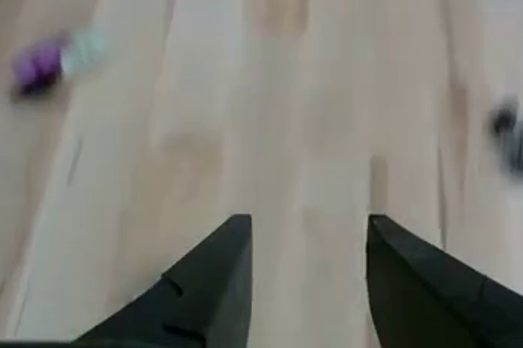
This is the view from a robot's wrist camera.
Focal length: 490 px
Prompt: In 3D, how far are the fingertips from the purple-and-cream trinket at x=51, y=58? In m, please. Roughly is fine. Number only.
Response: 0.22

